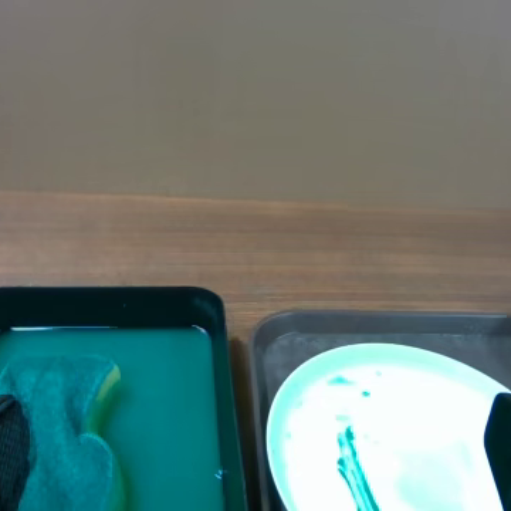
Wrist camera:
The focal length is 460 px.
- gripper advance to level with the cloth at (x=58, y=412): 12.1 centimetres
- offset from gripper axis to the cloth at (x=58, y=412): Left by 11.1 centimetres / down by 11.9 centimetres
